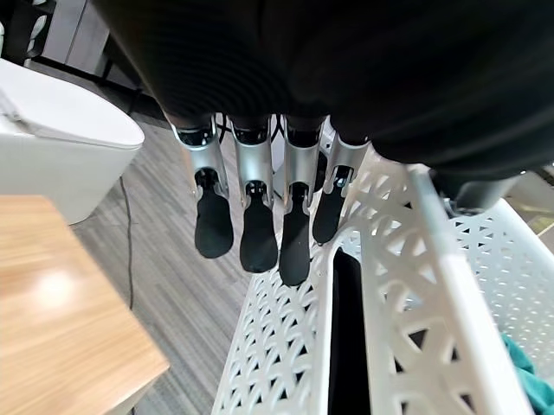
**Question:** which one closer to camera, point <23, 130> or point <518, 386>? Reply in plain English.
**Answer:** Of point <23, 130> and point <518, 386>, the one in front from the camera's view is point <518, 386>.

**Question:** How far into the scene is point <497, 234>, counting from the camera? Reply in plain English.
**Answer:** The range from the camera to point <497, 234> is 23.0 centimetres.

**Question:** Estimate the depth separation of point <61, 179> relative to point <208, 201>. Reply in plain English.
**Answer:** The additional distance from the camera to point <61, 179>, beyond point <208, 201>, is 64.9 centimetres.

**Question:** How far is point <277, 326> from me, looking through this camera? Reply in plain English.
**Answer:** The range from the camera to point <277, 326> is 13.5 centimetres.

